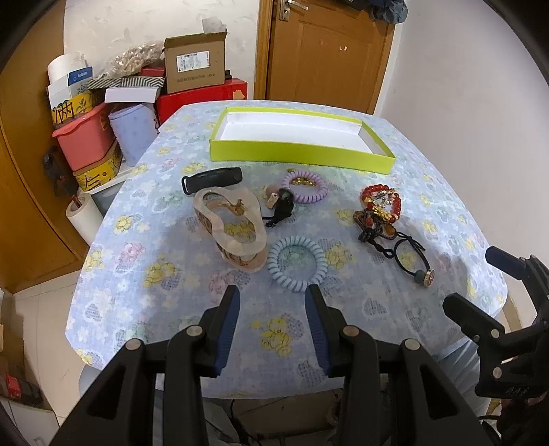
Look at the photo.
> Which of these is closer to the viewer: the spot at pixel [90, 256] or the spot at pixel [219, 349]?
the spot at pixel [219, 349]
> How far from the spot at pixel [300, 265] is the spot at pixel [380, 72]? Roughly is fine.
155cm
> Give the depth of the spot at pixel [300, 265] relative to the camera. Roughly is fine.
18cm
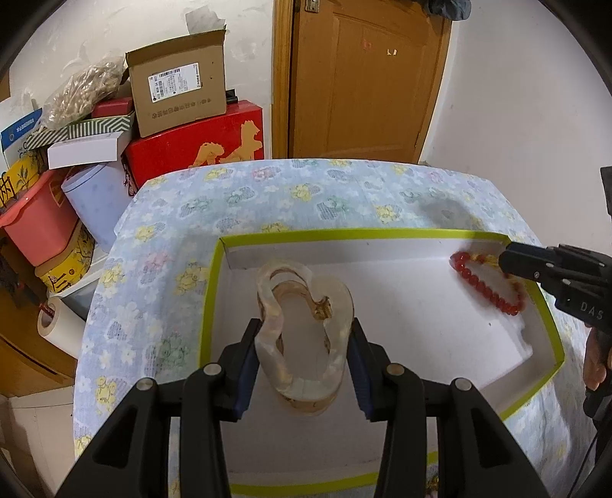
> Which of these is closer to the viewer: the spot at pixel [395, 333] or the spot at pixel [420, 253]?
the spot at pixel [395, 333]
> How far from the spot at pixel [375, 229] is the spot at pixel [373, 318]? Roughly is fine.
6cm
> Give the depth of the spot at pixel [190, 233] relative to the camera. Roughly is fine.
20cm
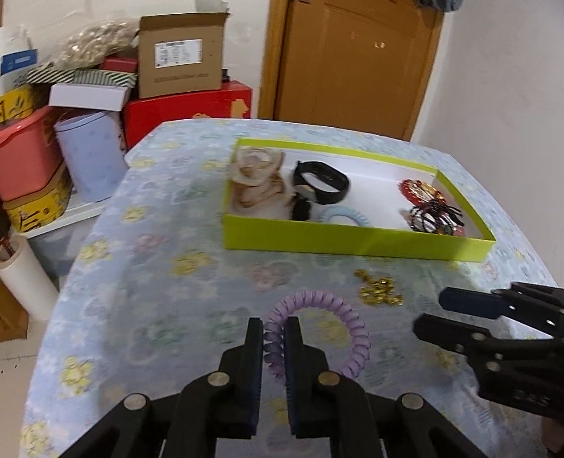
> Which of these is closer to the viewer: the spot at pixel [457, 303] or the spot at pixel [374, 267]?
the spot at pixel [457, 303]
> How far from the spot at pixel [374, 267] is the spot at pixel [311, 421]? Roughly is fine.
17cm
> Give the depth of the spot at pixel [342, 71] relative to the camera. Roughly is fine.
97cm
